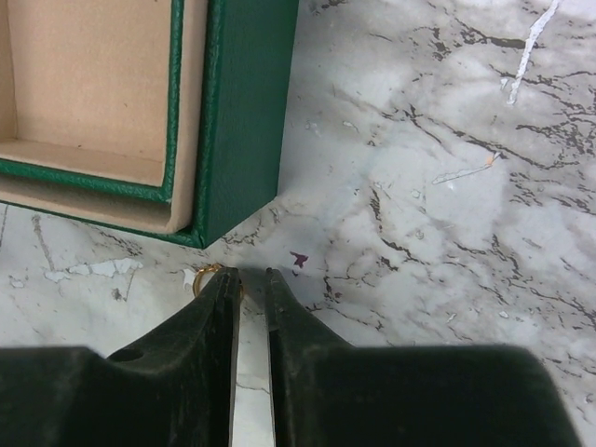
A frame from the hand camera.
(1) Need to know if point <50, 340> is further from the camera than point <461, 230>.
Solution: yes
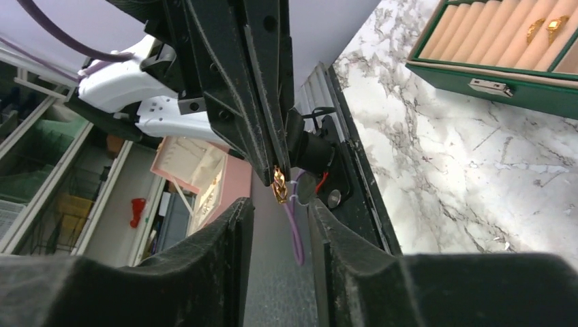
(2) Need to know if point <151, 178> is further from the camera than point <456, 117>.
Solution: yes
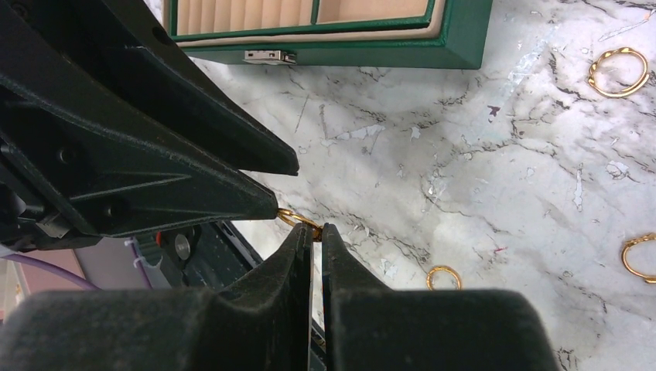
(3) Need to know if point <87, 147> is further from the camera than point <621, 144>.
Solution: no
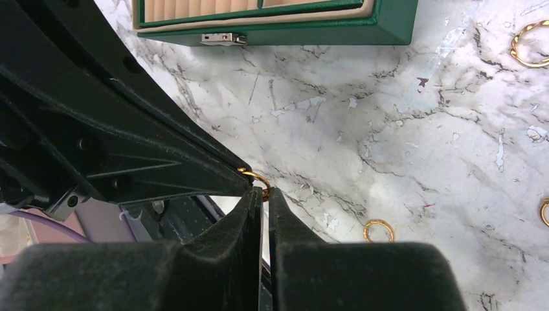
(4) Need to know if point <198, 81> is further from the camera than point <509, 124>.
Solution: yes
